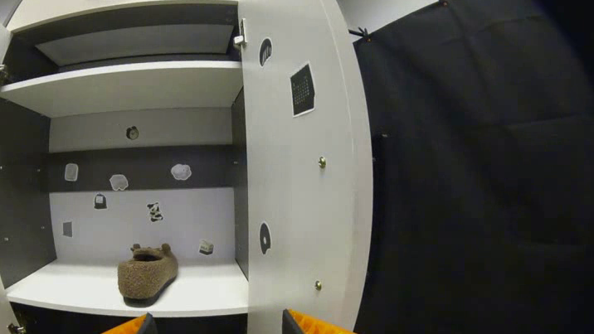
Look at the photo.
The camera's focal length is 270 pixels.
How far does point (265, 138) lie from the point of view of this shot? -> 32.3 cm, roughly.
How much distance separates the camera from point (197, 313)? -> Estimated at 35.9 cm.
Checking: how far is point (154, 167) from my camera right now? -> I'd say 63.0 cm.
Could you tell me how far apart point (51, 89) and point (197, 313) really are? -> Roughly 57.4 cm in a straight line.
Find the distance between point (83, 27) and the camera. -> Looks like 36.6 cm.
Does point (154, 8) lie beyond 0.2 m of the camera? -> Yes.
